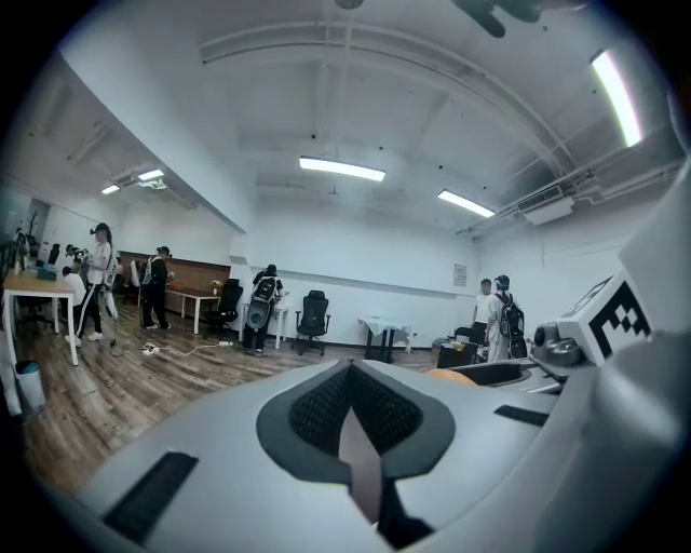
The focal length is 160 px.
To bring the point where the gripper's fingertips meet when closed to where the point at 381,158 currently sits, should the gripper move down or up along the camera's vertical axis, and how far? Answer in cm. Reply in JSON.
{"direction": "up", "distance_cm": 209.9}

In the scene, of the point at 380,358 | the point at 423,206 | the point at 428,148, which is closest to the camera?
the point at 428,148

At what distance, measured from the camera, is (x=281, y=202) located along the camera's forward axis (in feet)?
11.035

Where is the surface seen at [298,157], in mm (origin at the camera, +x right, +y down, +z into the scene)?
(-889, -2183, 2474)

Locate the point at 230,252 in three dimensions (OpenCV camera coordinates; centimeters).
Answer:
(-247.8, -55.8, 299.7)

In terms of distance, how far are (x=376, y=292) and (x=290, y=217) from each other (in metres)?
2.493

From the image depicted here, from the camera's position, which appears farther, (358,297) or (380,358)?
(358,297)

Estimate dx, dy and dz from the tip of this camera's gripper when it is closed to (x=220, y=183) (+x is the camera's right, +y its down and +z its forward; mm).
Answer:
(-1959, -1521, 1812)

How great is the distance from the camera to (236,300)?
289.9cm

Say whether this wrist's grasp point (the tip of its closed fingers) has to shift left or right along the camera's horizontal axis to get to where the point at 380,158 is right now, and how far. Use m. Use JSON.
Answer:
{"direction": "right", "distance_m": 0.542}

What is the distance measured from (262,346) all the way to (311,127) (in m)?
3.597

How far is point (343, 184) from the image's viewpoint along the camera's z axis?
121.99 inches

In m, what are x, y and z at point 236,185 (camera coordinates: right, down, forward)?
(-1.965, -1.656, 2.337)

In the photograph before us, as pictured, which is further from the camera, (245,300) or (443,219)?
(443,219)

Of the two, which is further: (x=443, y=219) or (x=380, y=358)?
(x=443, y=219)

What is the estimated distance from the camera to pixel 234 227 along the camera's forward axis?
2.772 metres

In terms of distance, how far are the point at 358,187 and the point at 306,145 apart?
133.2cm

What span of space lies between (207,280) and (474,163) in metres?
5.868

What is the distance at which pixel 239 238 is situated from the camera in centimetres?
305.1

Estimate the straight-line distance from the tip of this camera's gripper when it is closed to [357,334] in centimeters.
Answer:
350.7

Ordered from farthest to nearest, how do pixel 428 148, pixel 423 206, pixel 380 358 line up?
pixel 423 206, pixel 380 358, pixel 428 148

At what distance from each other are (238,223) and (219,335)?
2229 millimetres

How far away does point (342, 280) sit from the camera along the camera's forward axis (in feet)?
11.408

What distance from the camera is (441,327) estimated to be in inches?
143.97

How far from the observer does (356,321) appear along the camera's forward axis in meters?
3.437

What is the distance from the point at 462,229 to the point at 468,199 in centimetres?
176.9

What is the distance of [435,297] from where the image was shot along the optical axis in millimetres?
3680
